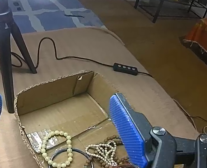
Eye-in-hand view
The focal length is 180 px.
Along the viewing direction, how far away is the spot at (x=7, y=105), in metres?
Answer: roughly 0.29 m
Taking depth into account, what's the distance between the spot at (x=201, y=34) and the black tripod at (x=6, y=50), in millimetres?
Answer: roughly 1632 mm
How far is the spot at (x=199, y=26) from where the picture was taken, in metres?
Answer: roughly 1.40 m
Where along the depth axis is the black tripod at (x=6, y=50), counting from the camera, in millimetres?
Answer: roughly 244 mm
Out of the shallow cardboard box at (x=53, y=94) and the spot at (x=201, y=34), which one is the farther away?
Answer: the spot at (x=201, y=34)
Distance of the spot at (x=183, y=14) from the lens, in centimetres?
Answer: roughly 240 cm
